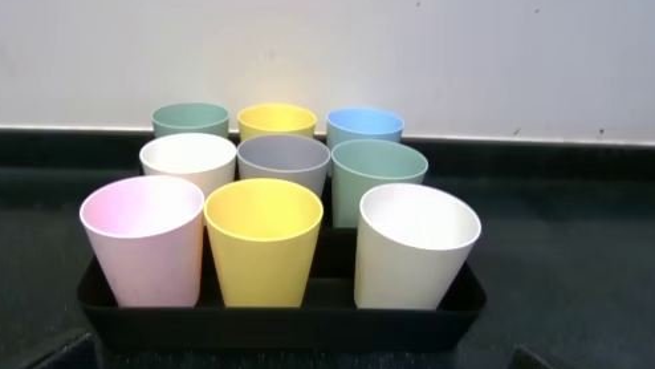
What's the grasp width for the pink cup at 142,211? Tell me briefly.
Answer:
I'd say 6.4 centimetres.
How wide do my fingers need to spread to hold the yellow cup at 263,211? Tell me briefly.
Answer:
It measures about 6.2 centimetres.
